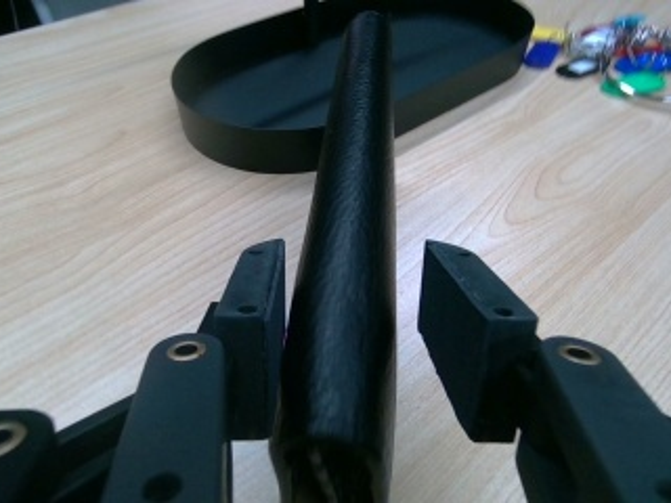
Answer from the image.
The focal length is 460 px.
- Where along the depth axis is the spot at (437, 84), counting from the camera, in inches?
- Somewhere near 11.6 in.
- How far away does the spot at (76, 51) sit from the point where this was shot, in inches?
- Somewhere near 15.2 in.
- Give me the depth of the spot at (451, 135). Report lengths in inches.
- I'd estimate 11.9 in.
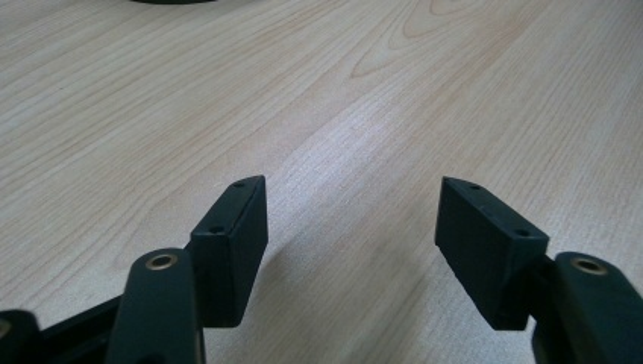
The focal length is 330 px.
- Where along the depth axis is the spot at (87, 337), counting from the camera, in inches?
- Somewhere near 2.3 in.
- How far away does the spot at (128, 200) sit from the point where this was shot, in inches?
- Somewhere near 4.8 in.
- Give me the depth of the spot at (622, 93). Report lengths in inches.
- I'd estimate 6.4 in.
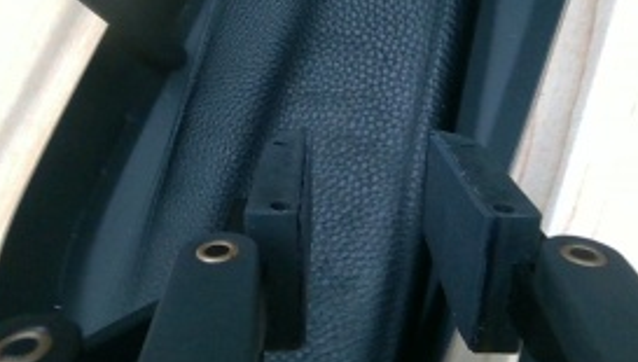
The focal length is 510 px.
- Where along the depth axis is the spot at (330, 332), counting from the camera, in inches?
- Somewhere near 5.7 in.
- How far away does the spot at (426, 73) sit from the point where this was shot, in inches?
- Somewhere near 6.2 in.
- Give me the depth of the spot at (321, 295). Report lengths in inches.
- I'd estimate 5.9 in.
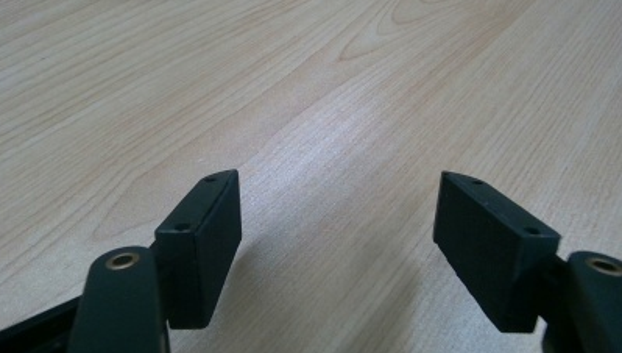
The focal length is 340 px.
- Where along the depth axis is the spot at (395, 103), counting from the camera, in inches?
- Somewhere near 6.0 in.
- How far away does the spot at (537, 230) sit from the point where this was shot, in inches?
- Somewhere near 2.7 in.
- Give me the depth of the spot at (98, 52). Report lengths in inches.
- I'd estimate 6.1 in.
